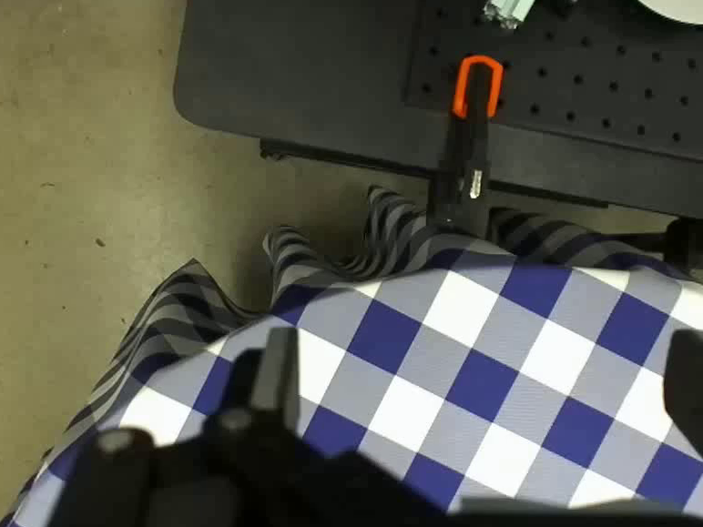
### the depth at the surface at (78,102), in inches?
Around 51.6in.

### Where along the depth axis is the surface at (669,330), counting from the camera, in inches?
Maybe 19.4in.

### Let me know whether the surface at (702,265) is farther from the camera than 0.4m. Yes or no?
Yes.

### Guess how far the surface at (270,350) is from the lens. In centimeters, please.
I'd estimate 14.0cm.

